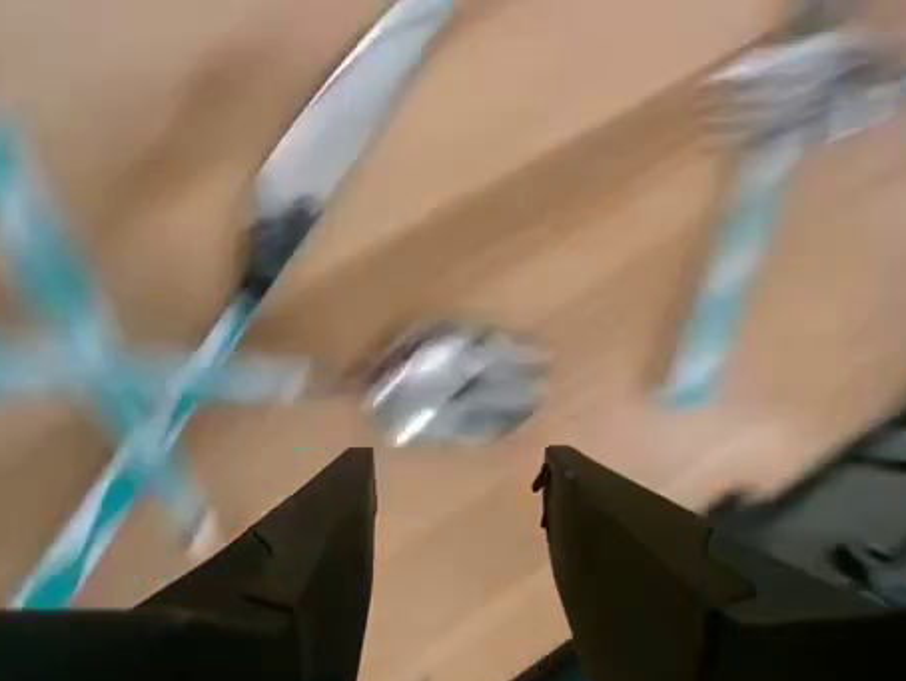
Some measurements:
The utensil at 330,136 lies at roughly 160 mm from the camera.
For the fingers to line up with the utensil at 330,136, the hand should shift 26 mm to the left.
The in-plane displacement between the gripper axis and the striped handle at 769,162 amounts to 116 mm to the right and 46 mm up.
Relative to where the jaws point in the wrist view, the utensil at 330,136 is 54 mm up.
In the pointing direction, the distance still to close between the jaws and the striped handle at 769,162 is 132 mm.
